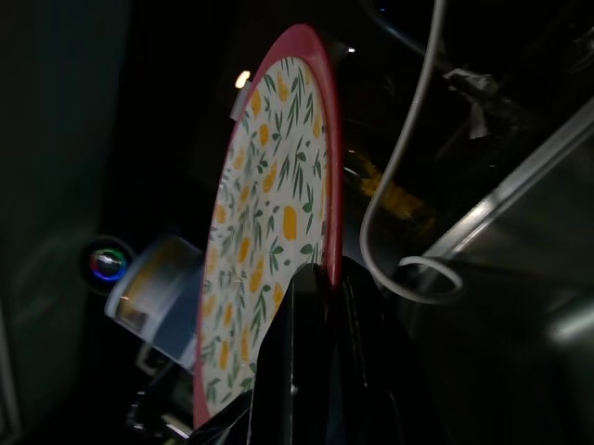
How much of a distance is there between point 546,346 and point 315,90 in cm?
55.3

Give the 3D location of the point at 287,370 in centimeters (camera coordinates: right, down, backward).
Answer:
(-0.2, 2.8, -6.8)

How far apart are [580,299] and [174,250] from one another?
72.3 centimetres

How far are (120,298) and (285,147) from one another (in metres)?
0.695

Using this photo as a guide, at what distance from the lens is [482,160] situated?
21.63 inches

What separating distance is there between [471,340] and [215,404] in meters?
0.429

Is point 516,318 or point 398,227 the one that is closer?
point 516,318

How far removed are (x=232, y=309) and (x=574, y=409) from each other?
1.593ft

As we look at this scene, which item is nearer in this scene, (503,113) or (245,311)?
(245,311)

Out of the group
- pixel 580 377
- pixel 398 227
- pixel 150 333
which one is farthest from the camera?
pixel 150 333

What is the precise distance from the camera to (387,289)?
0.592 metres

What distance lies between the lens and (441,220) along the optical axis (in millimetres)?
582

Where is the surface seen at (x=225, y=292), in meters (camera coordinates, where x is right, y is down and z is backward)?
(-0.042, 0.045, -0.221)

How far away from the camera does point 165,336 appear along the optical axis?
0.750 metres

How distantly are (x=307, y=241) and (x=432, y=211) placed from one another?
19.68 inches

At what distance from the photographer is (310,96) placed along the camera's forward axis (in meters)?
0.156

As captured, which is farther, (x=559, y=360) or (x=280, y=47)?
(x=559, y=360)

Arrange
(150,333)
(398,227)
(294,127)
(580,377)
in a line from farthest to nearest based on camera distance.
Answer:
(150,333) > (398,227) > (580,377) > (294,127)

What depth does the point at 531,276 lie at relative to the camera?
1.700 ft

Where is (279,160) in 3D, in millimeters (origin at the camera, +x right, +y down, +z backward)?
(-9, -27, -186)

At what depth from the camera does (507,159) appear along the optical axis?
0.498m

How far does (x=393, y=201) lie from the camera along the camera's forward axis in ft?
1.992

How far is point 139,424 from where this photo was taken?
0.894 m
